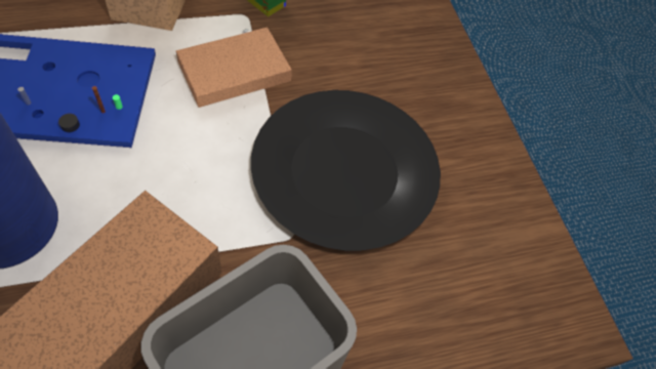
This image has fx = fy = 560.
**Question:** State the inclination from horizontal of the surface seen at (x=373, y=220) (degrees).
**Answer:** 20

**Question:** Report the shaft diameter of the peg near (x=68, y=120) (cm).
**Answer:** 2

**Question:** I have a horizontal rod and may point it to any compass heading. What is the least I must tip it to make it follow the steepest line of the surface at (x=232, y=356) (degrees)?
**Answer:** 0

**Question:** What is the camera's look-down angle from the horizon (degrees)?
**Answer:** 58

